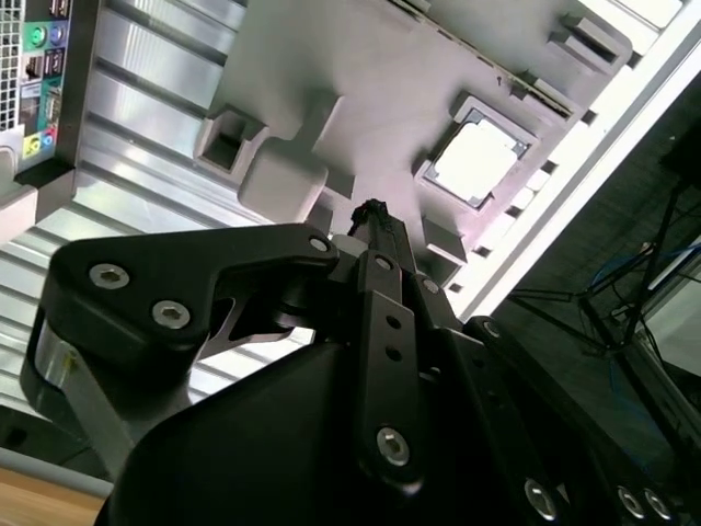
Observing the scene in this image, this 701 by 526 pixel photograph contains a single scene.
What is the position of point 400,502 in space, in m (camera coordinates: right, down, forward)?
(0.007, 0.034, 0.060)

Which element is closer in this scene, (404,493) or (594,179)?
(404,493)

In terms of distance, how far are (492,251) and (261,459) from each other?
314mm

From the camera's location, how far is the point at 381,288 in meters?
0.11

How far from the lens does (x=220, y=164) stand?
27.7 centimetres

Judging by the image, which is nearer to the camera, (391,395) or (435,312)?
(391,395)

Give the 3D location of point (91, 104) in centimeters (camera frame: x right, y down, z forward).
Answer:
(-18.2, -10.9, 30.4)

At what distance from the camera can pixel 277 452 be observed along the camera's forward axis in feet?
0.21

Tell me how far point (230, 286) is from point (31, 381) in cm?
4.2

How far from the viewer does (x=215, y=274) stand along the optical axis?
8.8 cm

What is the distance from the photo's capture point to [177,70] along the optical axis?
289 millimetres

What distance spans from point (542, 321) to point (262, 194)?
140.7 centimetres

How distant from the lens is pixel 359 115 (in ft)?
0.95

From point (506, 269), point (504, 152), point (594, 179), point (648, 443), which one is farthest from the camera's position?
point (648, 443)

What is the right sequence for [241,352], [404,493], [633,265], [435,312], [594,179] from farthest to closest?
[633,265]
[241,352]
[594,179]
[435,312]
[404,493]

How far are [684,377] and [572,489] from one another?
66.86 inches

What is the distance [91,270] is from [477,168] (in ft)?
0.85

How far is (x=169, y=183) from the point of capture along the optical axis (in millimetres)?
333

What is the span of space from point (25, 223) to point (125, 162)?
0.08m

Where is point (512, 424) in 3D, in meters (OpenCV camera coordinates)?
(0.030, 0.031, 0.081)

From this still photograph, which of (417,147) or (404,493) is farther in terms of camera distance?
(417,147)

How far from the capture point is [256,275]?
10.0 cm

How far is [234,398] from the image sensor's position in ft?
0.22
